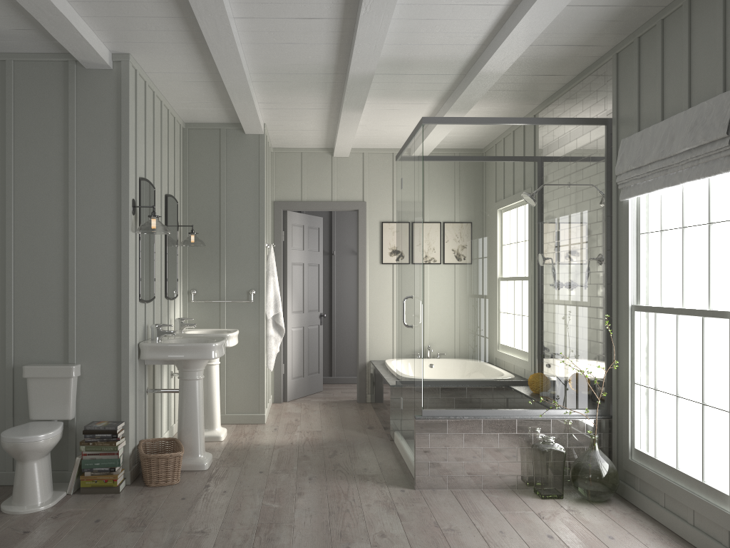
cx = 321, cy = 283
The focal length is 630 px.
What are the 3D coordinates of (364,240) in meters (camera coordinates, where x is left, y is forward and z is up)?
(-0.48, 6.87, 0.47)

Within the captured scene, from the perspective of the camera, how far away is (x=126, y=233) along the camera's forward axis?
4061 millimetres

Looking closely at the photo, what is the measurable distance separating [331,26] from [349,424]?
354 centimetres

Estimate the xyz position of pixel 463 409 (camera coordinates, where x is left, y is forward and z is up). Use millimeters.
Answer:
(-906, 4021, -799)

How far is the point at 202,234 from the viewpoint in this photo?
5841mm

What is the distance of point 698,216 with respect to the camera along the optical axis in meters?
3.18

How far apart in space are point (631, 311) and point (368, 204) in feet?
11.7

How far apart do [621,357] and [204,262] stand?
11.8 feet

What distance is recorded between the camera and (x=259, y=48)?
3964 mm

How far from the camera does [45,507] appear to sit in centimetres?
363

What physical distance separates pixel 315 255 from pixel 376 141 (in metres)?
1.58

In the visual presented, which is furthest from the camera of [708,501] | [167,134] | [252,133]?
[252,133]

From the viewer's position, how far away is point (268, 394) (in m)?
6.38

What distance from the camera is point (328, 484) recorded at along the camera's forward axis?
13.4 ft

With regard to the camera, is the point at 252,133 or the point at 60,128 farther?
the point at 252,133

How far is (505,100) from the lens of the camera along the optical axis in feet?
16.7

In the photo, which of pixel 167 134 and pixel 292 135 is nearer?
pixel 167 134

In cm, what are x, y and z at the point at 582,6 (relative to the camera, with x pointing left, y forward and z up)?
(-139, 336, 148)

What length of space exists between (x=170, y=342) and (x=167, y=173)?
57.9 inches

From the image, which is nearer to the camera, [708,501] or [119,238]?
[708,501]

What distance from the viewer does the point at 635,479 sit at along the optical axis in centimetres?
370

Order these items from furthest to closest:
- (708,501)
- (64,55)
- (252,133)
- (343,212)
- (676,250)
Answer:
(343,212)
(252,133)
(64,55)
(676,250)
(708,501)

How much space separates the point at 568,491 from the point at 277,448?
2.15 meters
